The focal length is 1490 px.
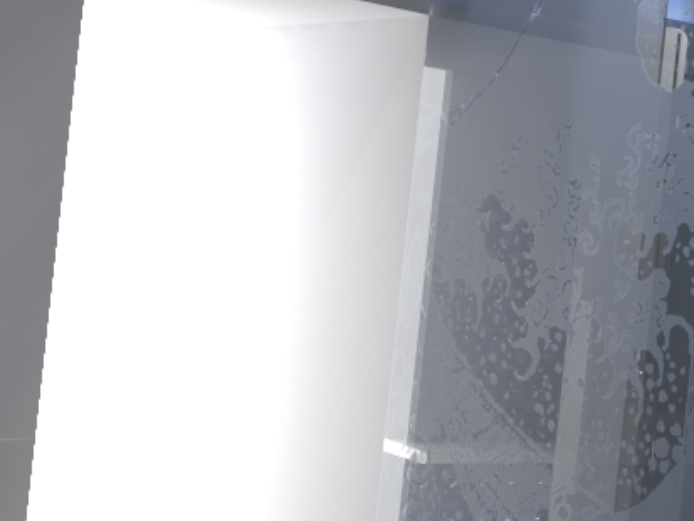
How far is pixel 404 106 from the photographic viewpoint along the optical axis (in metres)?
3.90

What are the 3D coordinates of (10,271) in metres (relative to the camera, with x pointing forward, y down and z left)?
(3.26, 0.02, 0.73)

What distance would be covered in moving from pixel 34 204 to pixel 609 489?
1.38 metres

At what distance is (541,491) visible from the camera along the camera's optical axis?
335 centimetres

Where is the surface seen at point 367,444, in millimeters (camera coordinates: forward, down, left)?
(3939, 481, -53)

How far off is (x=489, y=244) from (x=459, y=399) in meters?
0.38

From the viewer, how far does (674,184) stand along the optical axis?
3.07 m

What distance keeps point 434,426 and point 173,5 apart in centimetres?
144

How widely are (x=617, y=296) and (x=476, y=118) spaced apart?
2.16ft

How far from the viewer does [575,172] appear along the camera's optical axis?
3.32 m

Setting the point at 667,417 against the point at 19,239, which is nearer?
the point at 667,417

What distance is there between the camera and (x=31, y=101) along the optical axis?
3.25 m

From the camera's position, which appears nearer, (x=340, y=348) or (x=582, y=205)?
(x=582, y=205)

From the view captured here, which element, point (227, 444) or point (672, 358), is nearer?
point (672, 358)

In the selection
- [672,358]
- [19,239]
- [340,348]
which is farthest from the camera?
[340,348]

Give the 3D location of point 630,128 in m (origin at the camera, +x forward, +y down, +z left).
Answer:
(3.18, -0.28, -0.61)

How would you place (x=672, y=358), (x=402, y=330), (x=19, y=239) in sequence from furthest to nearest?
(x=402, y=330) → (x=19, y=239) → (x=672, y=358)

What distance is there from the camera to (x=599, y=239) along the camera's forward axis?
324cm

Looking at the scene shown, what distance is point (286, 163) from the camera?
436cm

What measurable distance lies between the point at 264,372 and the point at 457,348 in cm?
92

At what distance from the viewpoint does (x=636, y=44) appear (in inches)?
125

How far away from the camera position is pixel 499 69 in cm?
356

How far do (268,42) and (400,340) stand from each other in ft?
3.82
